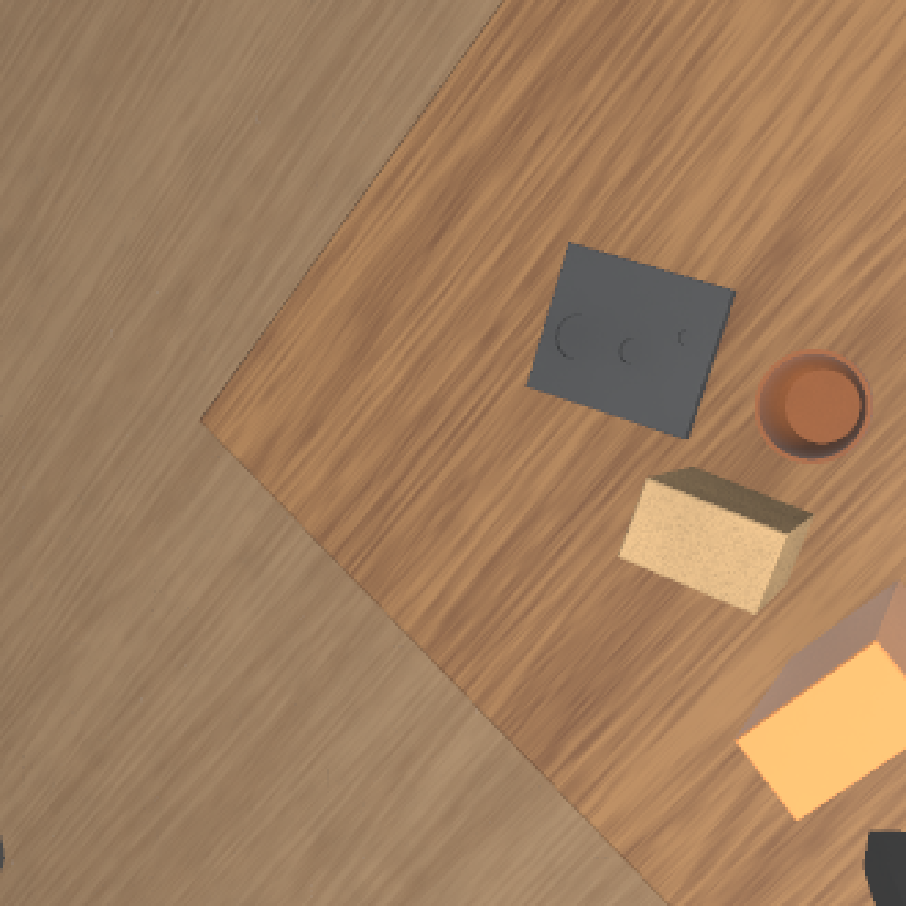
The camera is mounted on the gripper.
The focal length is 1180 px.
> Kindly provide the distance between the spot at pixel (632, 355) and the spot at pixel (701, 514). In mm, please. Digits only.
115
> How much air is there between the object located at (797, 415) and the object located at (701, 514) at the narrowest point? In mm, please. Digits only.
23
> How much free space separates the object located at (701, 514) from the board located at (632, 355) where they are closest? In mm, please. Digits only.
13
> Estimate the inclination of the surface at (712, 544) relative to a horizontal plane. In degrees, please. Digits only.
0
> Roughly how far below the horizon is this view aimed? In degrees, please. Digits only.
66
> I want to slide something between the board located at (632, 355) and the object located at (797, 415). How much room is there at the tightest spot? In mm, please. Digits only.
32
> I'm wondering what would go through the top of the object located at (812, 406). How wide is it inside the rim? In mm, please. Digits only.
43
